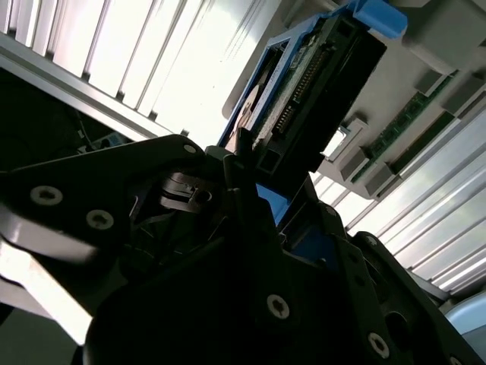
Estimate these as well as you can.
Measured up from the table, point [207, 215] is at 224 millimeters.
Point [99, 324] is 282 millimeters above the table.
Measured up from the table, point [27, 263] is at 270 millimeters.
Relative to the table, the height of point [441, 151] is 0 millimeters.
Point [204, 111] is 0 millimeters above the table.
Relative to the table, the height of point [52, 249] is 270 millimeters.
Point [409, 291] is 242 millimeters above the table.
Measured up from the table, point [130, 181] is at 243 millimeters.
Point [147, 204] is 233 millimeters above the table.
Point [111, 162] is 240 millimeters above the table.
